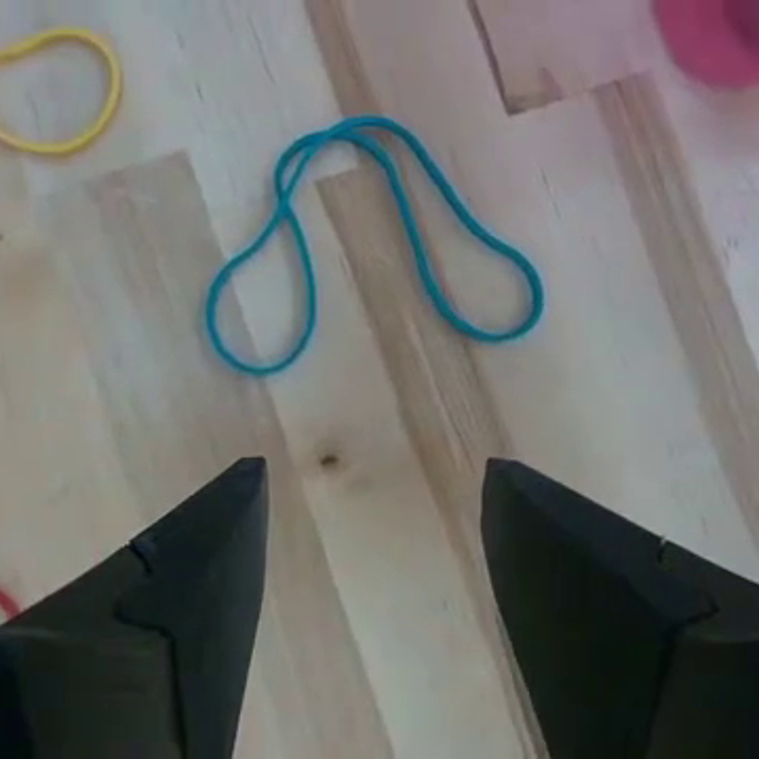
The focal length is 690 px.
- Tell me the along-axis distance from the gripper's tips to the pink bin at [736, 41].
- 118 mm.
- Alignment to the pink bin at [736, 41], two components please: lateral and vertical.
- Right: 106 mm and up: 78 mm.
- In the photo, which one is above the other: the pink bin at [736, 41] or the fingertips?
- The pink bin at [736, 41].
